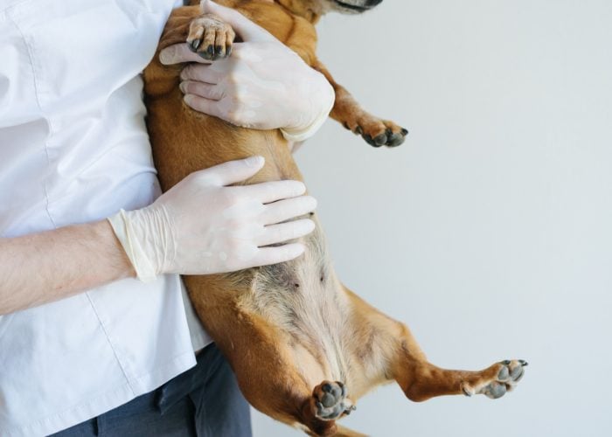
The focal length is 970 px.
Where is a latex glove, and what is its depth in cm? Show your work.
Location: (215, 223)
Edge pixels: (119, 240), (315, 204)
Size in pixels = sqrt((315 - 119)^2 + (240 - 204)^2) = 199 px
Actual size: about 22.0 cm
Distance from the camera = focal length * actual size / size in pixels = 970 * 22.0 / 199 = 107.2 cm
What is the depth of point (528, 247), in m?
1.531
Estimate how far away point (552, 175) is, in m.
1.509
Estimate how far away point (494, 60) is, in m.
1.513
